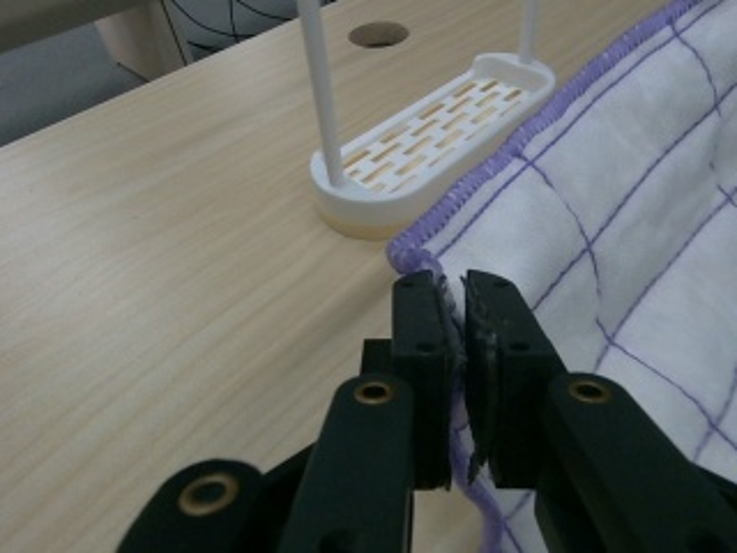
greater camera distance (pixel column 648, row 270, pixel column 162, row 35): Pixel column 162, row 35.
camera depth of pixel column 38, row 517: 6.9 inches.
distance from camera to pixel column 646, row 263: 7.0 inches.
estimated 3D distance, pixel column 648, row 270 to pixel column 316, row 406: 5.3 inches.
distance pixel column 705, row 275 to pixel column 323, row 67: 6.7 inches.
